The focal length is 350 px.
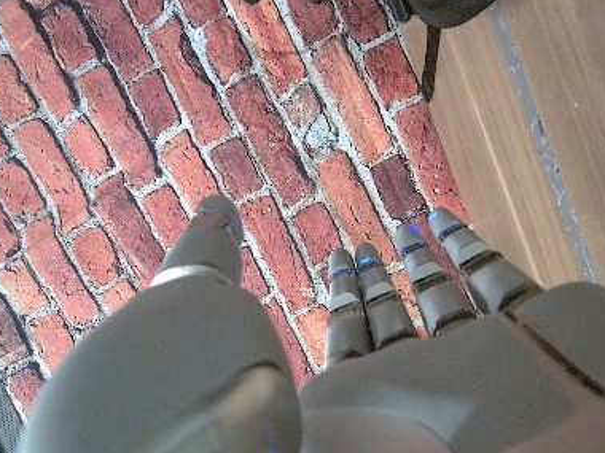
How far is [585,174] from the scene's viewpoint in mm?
218

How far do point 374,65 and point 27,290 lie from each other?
0.657 meters

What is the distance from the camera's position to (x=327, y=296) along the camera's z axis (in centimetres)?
56.6

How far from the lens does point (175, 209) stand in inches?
24.05

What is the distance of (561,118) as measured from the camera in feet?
0.736

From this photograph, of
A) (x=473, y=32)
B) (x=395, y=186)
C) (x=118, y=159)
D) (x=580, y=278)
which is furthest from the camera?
(x=118, y=159)

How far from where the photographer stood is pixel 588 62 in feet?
0.607

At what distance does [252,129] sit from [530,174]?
0.410 m

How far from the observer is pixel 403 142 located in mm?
535

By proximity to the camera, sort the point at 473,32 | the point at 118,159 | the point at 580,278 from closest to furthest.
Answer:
the point at 580,278 → the point at 473,32 → the point at 118,159

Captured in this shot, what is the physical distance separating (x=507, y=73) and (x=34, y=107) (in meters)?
0.697

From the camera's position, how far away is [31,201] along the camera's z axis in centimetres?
65.5

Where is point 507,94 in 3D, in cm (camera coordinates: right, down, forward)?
(17.2, -10.1, 28.4)

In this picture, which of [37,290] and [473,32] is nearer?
[473,32]

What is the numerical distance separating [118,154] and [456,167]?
0.528 m

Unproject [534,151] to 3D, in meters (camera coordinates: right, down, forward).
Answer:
(0.190, -0.056, 0.271)

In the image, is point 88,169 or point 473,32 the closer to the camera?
point 473,32

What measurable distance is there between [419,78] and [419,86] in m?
0.015

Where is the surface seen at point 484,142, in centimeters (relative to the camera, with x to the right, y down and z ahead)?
(19.3, -8.1, 35.7)

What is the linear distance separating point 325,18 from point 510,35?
1.153 ft

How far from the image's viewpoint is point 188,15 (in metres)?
0.592

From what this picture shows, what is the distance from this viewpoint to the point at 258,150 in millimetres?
582

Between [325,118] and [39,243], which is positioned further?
[39,243]
